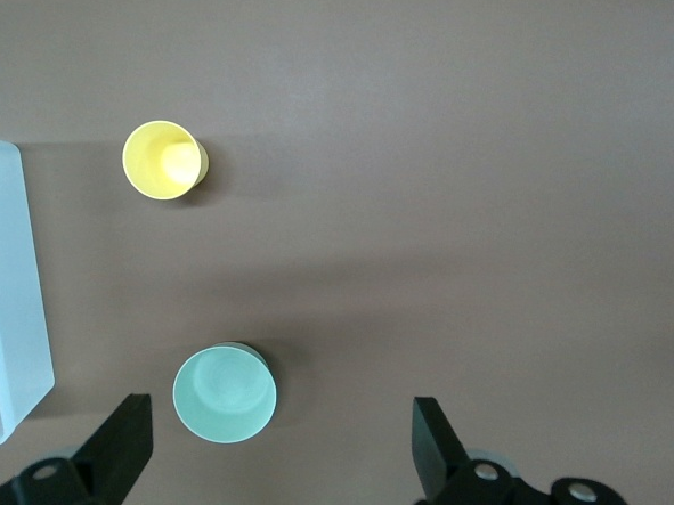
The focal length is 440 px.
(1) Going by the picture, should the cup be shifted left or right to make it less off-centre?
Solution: right
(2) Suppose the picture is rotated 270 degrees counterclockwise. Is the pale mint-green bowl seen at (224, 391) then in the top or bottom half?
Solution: top
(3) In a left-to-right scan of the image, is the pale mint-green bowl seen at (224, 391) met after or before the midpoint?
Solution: before
